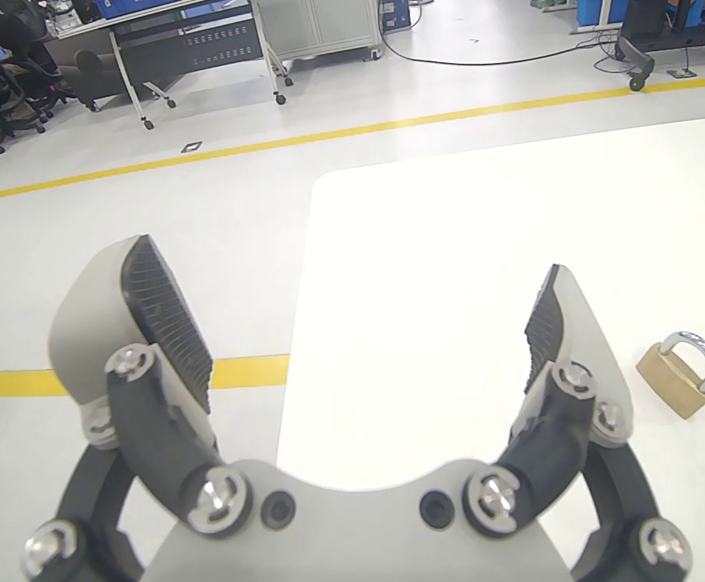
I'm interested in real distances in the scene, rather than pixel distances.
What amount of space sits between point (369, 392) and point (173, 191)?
7.004 ft

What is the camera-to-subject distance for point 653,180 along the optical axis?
392mm

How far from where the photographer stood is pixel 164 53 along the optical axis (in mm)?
2670

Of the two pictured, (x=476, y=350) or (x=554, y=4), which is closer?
(x=476, y=350)

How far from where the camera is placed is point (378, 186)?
478 mm

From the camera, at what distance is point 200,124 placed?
2.638m

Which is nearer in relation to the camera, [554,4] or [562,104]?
[562,104]

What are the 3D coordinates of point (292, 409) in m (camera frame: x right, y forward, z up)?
(-0.049, 0.320, -0.096)

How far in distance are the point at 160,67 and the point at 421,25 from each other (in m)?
2.361

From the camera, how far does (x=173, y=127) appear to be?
2715 mm

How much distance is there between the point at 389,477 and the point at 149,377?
238mm

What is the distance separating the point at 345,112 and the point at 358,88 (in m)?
0.361

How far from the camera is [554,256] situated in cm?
35.7

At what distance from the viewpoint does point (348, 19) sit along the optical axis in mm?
2749

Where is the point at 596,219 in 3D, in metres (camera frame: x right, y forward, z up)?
(0.256, 0.375, 0.074)

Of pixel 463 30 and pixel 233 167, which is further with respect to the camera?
pixel 463 30

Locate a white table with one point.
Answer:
(507, 228)

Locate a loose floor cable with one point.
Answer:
[492, 62]

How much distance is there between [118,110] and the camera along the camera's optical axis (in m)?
3.257
